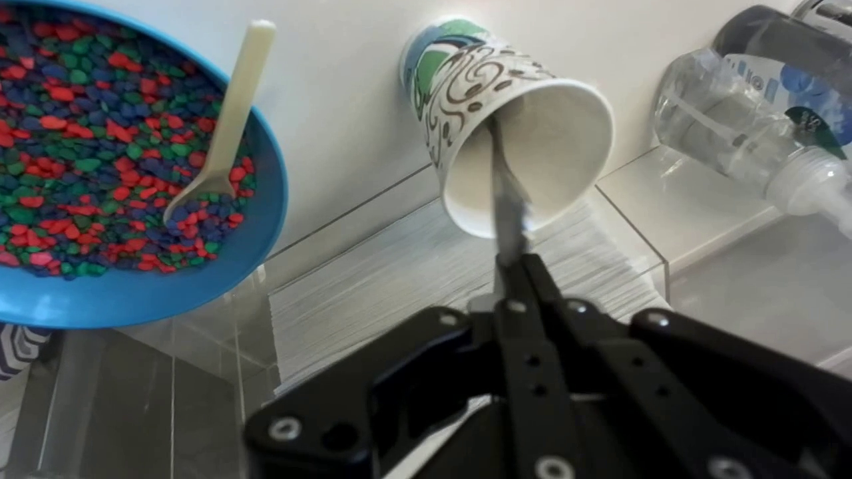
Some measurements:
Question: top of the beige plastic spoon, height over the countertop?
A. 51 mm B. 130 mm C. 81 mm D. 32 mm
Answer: C

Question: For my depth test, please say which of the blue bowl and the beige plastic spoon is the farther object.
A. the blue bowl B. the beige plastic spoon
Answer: A

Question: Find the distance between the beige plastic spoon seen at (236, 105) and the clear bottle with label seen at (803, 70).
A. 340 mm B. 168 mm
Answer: A

